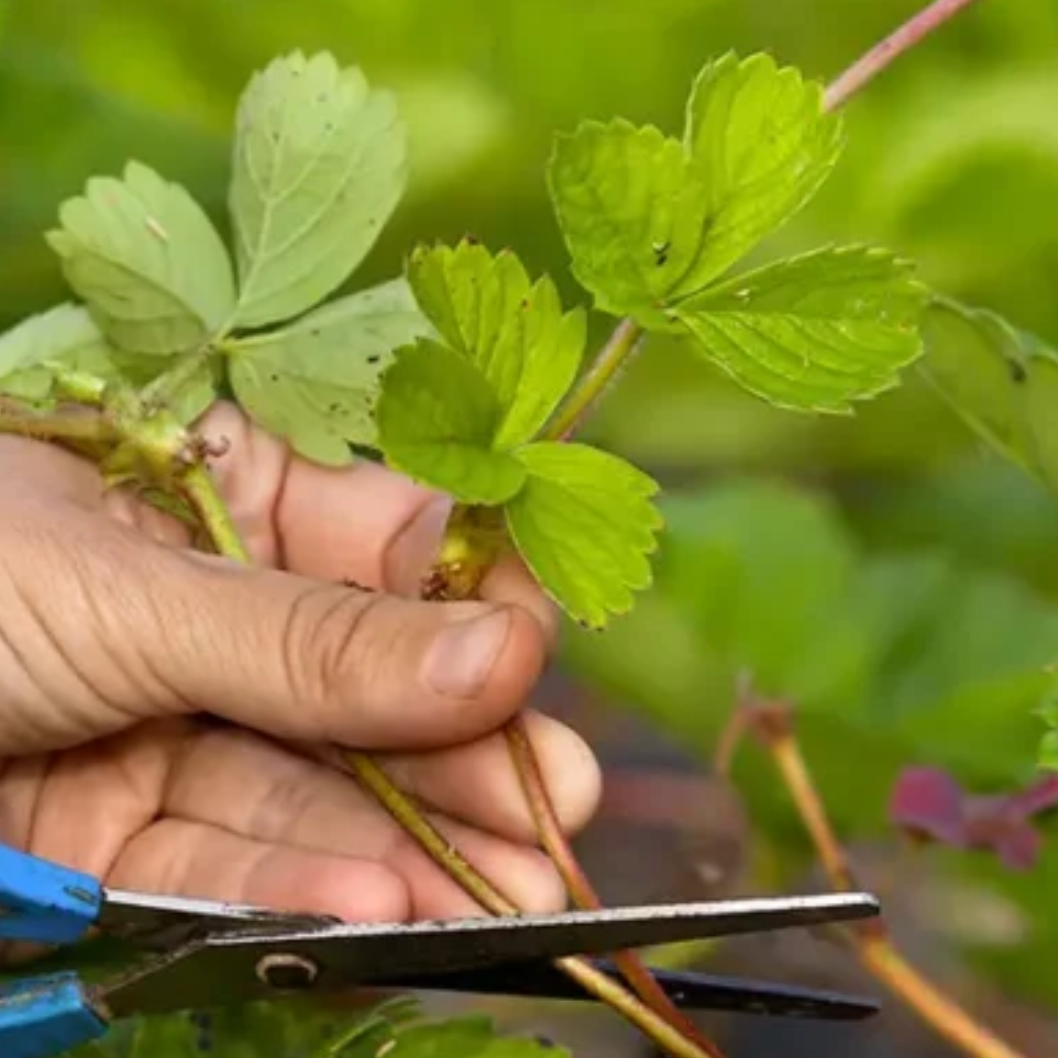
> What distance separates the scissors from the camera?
approx. 704mm
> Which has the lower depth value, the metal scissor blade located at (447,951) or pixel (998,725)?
the metal scissor blade located at (447,951)
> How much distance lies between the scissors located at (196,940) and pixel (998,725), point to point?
approx. 318mm
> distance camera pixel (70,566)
approx. 713mm
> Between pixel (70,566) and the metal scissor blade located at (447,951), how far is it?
approx. 91mm
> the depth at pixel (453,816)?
approx. 738mm
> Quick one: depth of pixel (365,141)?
approx. 717mm
